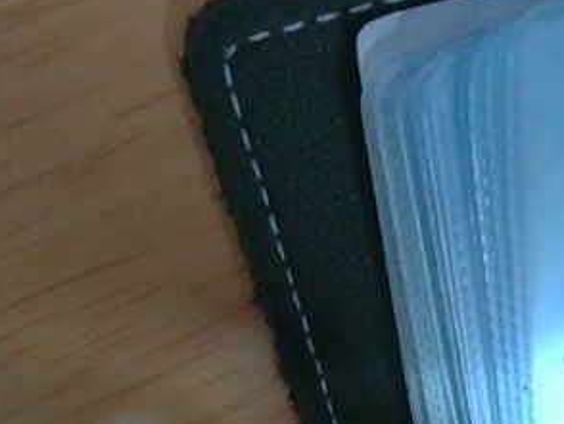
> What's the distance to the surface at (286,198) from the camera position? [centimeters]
7.2 cm, roughly.
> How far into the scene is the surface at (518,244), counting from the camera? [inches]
The surface at (518,244) sits about 2.9 in away.
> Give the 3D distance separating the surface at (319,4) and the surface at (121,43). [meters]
About 0.016 m.
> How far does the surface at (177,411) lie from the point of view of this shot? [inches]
About 3.1 in from the camera.
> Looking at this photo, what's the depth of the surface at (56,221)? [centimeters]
Approximately 6.8 cm.
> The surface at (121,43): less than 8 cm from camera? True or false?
True.
